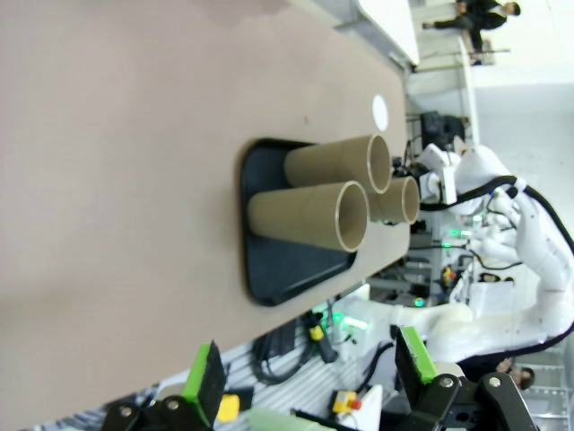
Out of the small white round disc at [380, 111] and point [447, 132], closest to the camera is the small white round disc at [380, 111].
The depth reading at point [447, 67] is 3.29 m.
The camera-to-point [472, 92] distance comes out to 2.80 m.
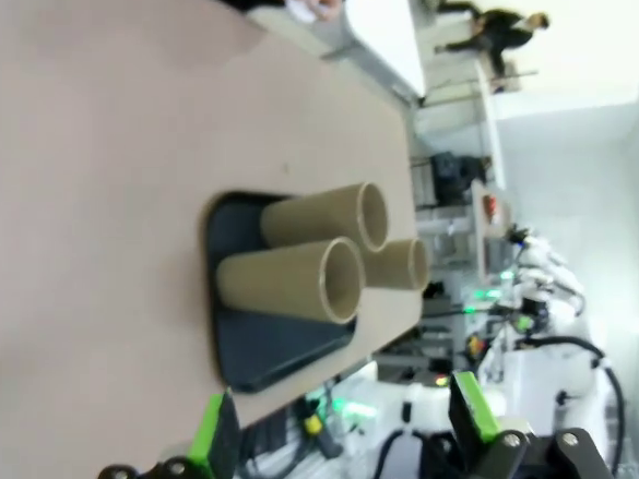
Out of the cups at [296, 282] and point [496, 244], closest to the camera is the cups at [296, 282].
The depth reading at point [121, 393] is 0.34 m.
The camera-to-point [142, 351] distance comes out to 0.37 m.
